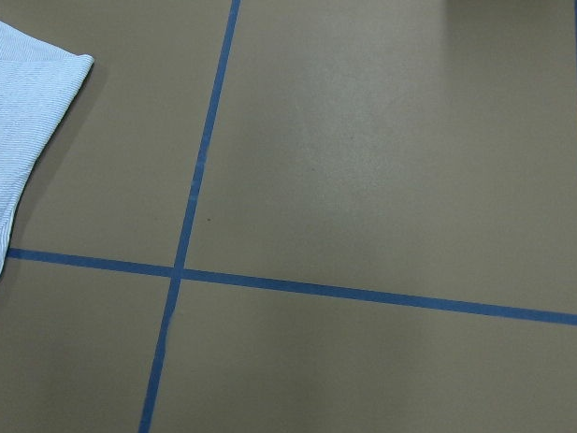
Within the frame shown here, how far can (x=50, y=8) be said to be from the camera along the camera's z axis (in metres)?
0.528

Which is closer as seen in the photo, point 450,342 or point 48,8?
point 450,342

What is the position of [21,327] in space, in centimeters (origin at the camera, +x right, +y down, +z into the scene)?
(-25.3, 10.6, 41.0)

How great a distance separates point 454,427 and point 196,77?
0.437 meters

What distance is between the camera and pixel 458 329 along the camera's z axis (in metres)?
0.397

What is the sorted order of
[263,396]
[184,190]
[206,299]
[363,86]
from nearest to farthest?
[263,396], [206,299], [184,190], [363,86]

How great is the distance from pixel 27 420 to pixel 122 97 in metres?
0.334

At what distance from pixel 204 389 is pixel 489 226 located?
0.312m

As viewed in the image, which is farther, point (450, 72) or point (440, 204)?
point (450, 72)

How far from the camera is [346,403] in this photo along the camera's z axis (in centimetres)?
38.1

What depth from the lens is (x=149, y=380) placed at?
15.43 inches

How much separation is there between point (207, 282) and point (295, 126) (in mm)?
189

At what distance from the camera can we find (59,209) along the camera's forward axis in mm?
446

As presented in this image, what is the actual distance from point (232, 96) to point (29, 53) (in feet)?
0.823

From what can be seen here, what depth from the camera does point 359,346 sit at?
39.6 centimetres

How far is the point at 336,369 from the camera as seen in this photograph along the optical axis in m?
0.390

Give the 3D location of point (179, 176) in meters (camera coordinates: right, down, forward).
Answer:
(-0.115, -0.042, 0.453)

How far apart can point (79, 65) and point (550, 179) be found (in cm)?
52.3

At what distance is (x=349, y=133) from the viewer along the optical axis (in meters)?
0.462

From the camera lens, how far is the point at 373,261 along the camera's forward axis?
419mm

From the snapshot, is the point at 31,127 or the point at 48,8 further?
the point at 48,8

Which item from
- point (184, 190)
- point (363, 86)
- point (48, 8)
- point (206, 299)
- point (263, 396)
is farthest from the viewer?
point (48, 8)

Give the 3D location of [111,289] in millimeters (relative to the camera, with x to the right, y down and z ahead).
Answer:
(-171, 71, 419)
